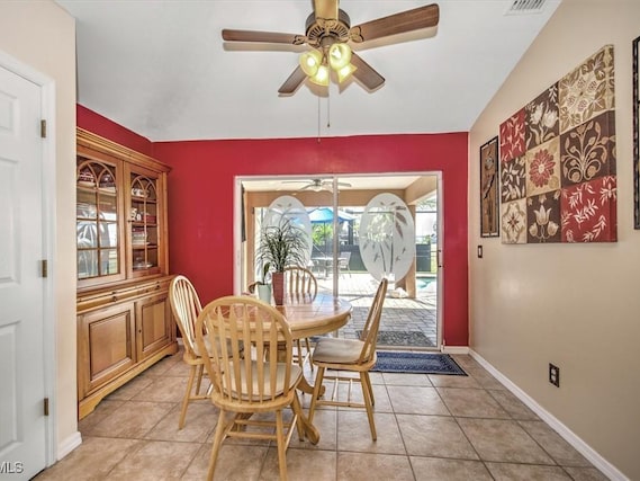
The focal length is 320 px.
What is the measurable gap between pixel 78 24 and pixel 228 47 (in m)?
0.96

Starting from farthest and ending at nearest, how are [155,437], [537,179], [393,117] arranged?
[393,117] > [537,179] > [155,437]

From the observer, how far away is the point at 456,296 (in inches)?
142

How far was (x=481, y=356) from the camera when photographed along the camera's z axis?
327 cm

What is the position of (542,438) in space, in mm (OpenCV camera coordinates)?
(1399, 1249, 2079)

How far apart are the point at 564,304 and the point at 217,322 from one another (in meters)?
2.14

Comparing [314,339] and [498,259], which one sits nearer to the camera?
[498,259]

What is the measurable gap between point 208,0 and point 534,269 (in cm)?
292

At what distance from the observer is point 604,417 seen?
181 centimetres

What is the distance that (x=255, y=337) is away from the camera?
1.55 metres

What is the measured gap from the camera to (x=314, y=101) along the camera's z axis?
317 cm

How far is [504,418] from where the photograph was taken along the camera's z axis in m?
2.30

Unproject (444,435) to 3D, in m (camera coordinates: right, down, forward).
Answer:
(0.80, 1.25, 2.09)

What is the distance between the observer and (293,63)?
2.71 metres

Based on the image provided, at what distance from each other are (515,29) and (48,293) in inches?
137

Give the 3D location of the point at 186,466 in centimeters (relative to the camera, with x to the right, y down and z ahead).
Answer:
(-75, 126, 174)

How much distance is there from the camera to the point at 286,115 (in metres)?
3.32

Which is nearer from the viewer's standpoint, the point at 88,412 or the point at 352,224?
the point at 88,412

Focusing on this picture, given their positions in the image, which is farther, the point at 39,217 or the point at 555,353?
the point at 555,353

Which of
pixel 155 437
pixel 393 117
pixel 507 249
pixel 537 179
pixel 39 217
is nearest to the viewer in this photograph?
pixel 39 217

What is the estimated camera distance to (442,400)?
8.37 feet

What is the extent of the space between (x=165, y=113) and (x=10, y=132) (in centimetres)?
186

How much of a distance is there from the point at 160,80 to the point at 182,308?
78.0 inches
